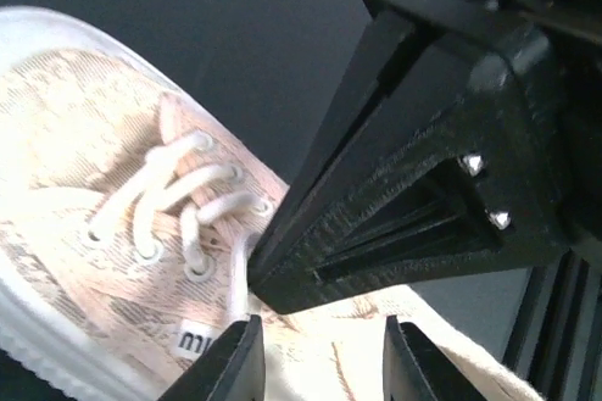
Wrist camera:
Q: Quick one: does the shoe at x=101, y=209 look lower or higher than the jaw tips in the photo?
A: higher
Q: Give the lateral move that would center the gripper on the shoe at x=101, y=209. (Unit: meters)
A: 0.065 to the left
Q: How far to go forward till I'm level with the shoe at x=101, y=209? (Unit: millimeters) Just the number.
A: 48
